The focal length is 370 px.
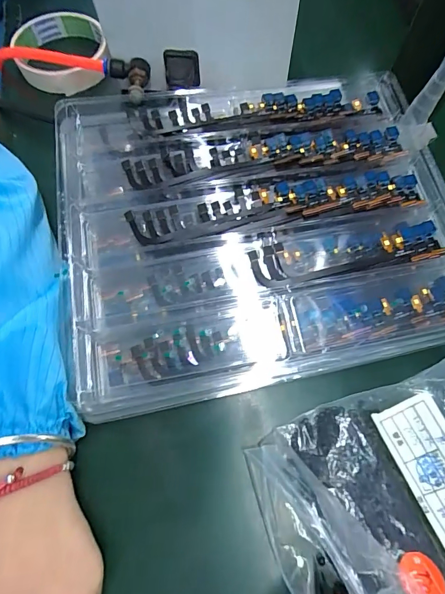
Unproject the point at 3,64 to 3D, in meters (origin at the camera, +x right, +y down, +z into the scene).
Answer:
(-0.210, -0.225, 0.360)

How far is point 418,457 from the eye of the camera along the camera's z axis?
0.20 meters

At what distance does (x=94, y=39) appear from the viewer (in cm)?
37.0

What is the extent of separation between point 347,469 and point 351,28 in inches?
24.45

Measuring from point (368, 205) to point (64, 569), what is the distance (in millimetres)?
272

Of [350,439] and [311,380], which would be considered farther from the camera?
[311,380]

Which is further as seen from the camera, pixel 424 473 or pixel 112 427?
pixel 112 427

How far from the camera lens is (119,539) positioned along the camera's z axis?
23.0 centimetres

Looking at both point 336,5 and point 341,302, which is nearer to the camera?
point 341,302

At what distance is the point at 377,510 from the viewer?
0.22 meters

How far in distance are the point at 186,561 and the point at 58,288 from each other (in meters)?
0.18

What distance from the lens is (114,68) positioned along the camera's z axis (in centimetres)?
31.4

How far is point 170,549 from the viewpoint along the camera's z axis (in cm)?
23.0

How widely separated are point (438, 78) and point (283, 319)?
0.669ft

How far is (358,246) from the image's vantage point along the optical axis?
9.90 inches

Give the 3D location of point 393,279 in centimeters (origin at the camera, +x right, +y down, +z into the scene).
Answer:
(11.4, -1.2, 23.8)

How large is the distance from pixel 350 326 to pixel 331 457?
0.262 ft

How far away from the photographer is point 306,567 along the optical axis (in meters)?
0.22

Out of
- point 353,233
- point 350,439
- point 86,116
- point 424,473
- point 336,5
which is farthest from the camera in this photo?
point 336,5

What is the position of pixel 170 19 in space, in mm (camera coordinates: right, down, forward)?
(-42, -225, 290)

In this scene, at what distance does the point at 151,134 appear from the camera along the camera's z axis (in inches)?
10.78

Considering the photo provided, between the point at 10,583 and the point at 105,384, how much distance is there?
0.10m

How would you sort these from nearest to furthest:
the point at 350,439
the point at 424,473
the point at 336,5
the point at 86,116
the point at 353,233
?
1. the point at 424,473
2. the point at 350,439
3. the point at 353,233
4. the point at 86,116
5. the point at 336,5
